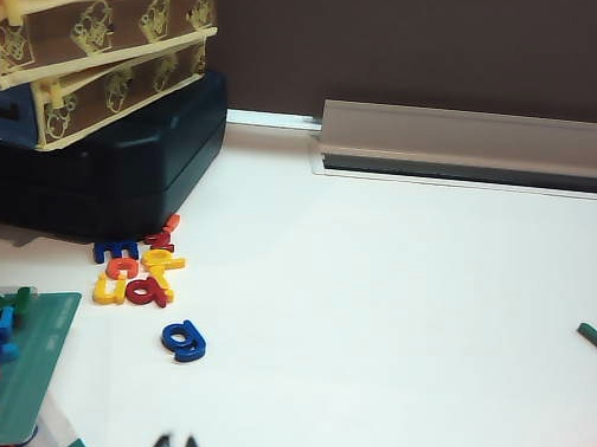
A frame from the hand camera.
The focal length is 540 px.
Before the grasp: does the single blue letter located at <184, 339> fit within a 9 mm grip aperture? No.
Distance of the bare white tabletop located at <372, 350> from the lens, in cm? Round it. 35 cm.
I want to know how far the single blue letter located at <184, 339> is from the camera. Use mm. 344 mm.
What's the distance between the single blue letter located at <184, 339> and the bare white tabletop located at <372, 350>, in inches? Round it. 5 in.
